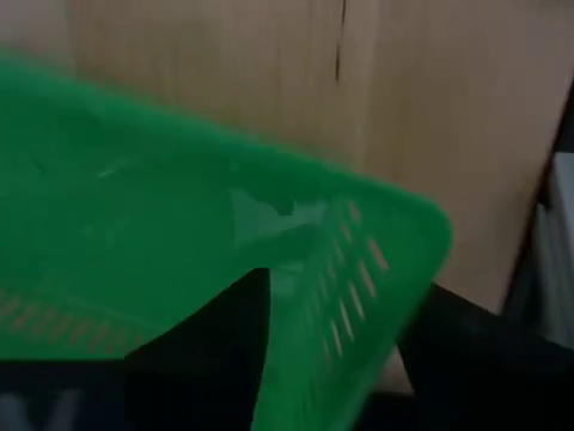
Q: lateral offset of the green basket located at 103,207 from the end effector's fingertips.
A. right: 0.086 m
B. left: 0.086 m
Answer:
B.
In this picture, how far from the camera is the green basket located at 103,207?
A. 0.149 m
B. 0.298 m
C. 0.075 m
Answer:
A.
